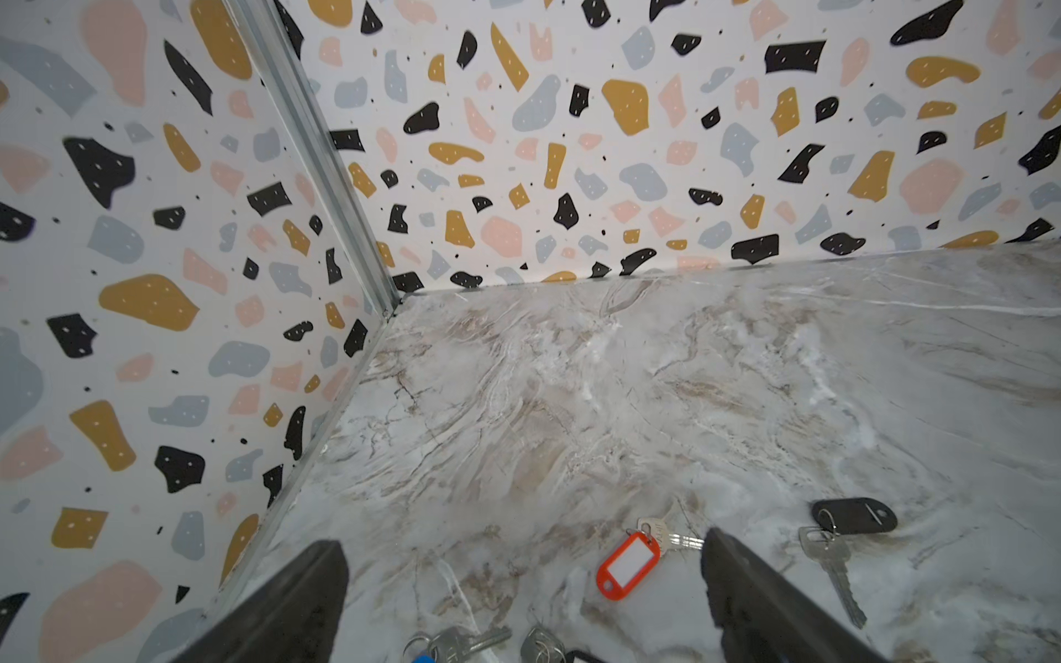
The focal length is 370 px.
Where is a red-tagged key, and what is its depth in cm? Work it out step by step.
Pixel: (635, 558)
Endpoints: (602, 593), (653, 539)
Span in pixels = √((653 − 602)² + (593 − 539)²) = 74 px
True span ≈ 4.8 cm
Distance = focal length × true span ÷ span in pixels = 370 × 4.8 ÷ 74 = 24.0 cm
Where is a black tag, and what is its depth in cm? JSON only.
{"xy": [856, 514], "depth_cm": 24.7}
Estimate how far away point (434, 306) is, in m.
0.524
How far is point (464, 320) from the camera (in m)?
0.489
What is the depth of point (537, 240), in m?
0.514
